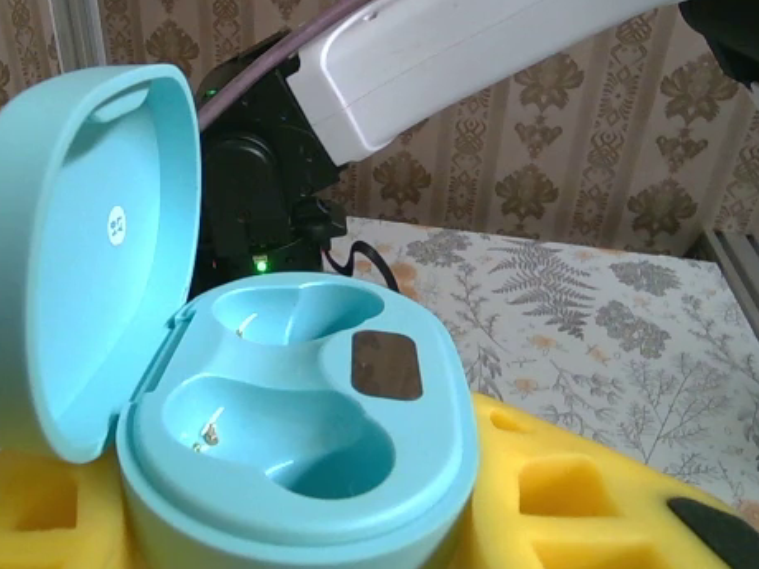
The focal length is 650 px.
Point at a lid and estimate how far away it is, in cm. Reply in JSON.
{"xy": [75, 221], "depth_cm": 7.8}
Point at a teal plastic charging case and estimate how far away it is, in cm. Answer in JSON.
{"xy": [284, 411], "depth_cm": 7.3}
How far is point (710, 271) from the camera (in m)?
0.626
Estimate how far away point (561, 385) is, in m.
0.499
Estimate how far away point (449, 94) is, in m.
0.276
